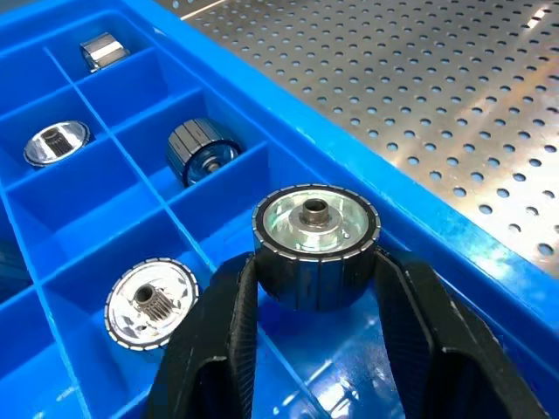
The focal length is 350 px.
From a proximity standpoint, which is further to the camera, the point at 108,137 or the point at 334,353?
the point at 108,137

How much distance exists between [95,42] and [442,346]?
23.9 centimetres

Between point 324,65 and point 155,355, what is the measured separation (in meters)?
0.22

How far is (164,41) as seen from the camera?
0.18 metres

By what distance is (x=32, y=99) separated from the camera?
0.682 feet

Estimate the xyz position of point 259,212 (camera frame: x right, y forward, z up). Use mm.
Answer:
(-6, 111, 0)

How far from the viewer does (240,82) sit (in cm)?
14.4

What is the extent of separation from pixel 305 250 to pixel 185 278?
0.06 m

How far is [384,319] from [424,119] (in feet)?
0.51

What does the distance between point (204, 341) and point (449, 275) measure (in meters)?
0.07

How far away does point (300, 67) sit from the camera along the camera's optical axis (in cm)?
24.6

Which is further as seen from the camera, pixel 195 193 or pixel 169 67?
pixel 169 67

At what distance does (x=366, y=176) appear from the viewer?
11.0cm

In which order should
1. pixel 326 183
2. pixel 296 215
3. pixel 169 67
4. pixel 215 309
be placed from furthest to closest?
pixel 169 67
pixel 326 183
pixel 296 215
pixel 215 309

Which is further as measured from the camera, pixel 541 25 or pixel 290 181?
pixel 541 25

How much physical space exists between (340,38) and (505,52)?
0.12 meters

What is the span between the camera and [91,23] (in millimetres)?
210

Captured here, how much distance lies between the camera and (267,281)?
0.11 m

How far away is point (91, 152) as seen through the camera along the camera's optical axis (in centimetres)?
15.7

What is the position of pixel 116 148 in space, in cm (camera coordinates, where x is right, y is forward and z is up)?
(-7.7, 16.2, 3.0)

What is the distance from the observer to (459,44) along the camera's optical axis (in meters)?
0.25

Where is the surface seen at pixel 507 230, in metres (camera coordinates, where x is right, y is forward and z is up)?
(0.112, 0.167, -0.009)

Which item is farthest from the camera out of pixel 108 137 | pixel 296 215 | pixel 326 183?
pixel 108 137
